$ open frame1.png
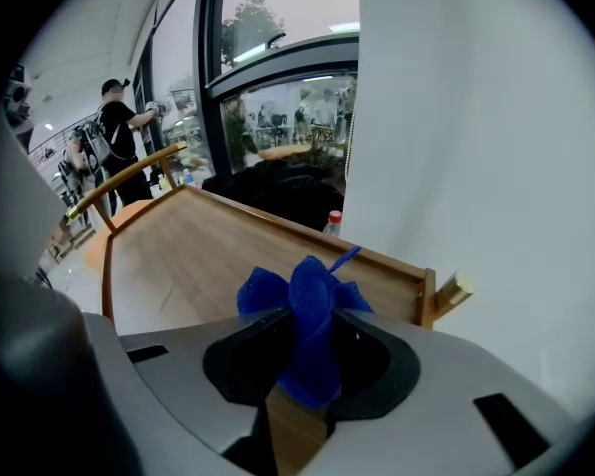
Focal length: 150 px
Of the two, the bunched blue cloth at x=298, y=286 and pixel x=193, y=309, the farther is pixel x=193, y=309.
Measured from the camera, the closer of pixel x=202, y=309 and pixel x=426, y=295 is pixel x=426, y=295.
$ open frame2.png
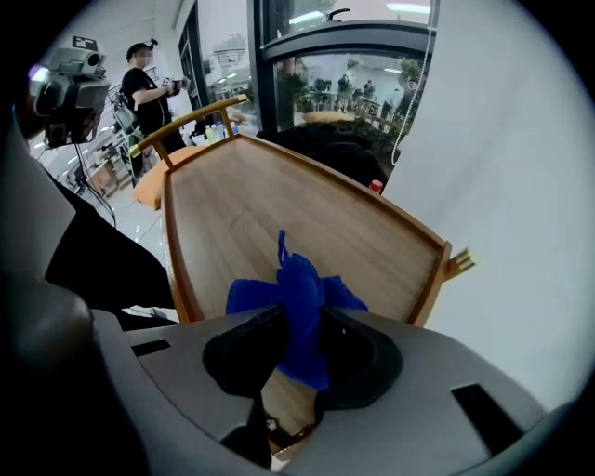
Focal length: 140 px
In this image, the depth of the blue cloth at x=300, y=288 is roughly 9.8 cm.
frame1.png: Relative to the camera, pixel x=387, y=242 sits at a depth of 22.8 cm.
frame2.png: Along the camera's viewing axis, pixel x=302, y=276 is 10.2 cm out.
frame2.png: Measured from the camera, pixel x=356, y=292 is 13.0 cm away.
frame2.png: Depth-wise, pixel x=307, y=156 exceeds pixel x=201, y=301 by 29.0 cm.
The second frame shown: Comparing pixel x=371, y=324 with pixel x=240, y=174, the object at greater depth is pixel x=240, y=174.
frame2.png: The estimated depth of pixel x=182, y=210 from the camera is 21.4 cm.
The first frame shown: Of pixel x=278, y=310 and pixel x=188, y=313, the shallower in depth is pixel x=278, y=310.
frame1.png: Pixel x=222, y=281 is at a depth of 16.3 cm.
